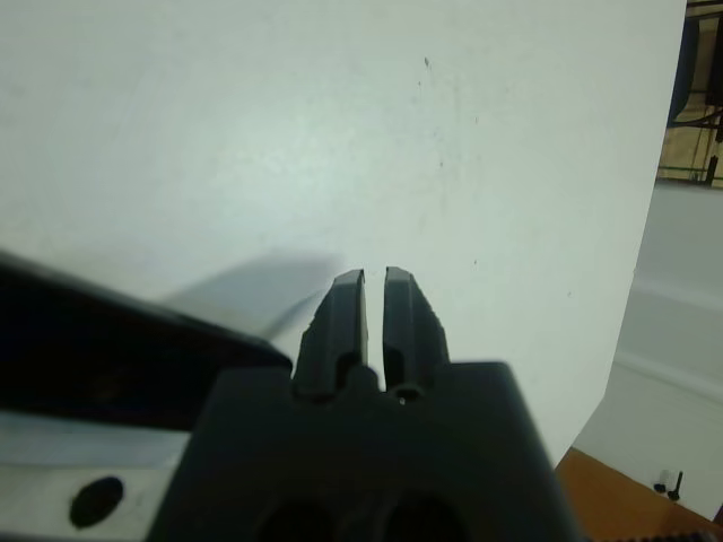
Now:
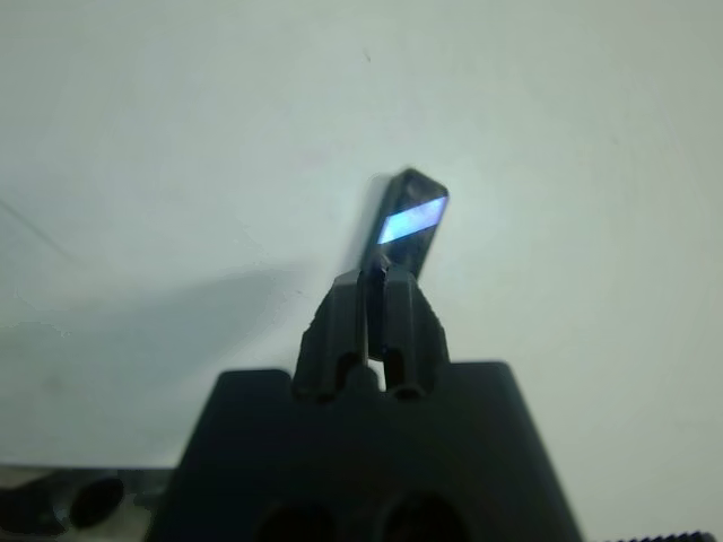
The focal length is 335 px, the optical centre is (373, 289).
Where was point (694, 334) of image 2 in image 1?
[514, 341]
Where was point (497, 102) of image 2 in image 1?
out of view
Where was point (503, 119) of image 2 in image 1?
out of view
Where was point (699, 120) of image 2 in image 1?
[555, 70]
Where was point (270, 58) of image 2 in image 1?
out of view
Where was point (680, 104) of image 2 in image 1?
[535, 38]
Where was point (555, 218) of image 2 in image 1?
[315, 203]
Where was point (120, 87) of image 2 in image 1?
out of view
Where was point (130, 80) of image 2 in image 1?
out of view
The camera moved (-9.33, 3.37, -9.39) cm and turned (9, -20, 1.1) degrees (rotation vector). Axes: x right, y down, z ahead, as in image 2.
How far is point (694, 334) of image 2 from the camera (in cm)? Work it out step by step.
In image 1: (514, 341)
Lens distortion: small
Without the rotation = (514, 341) rotated by (-9, 20, -1.1) degrees = (697, 414)
Disparity in y = 414 − 334 = 80 px
Pixels from centre = 414 − 289 = 125 px
Depth = (focal length × move down − pixels from centre × move ahead) / disparity = (335 × 3.37 − 125 × (-9.39)) / 80 = (1128.95 − (-1173.75)) / 80 = 2302.7 / 80 = 28.8 cm
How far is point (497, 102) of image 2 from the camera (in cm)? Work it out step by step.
In image 1: out of view, so can't triangulate
Depth by eye ≈ 18.1 cm
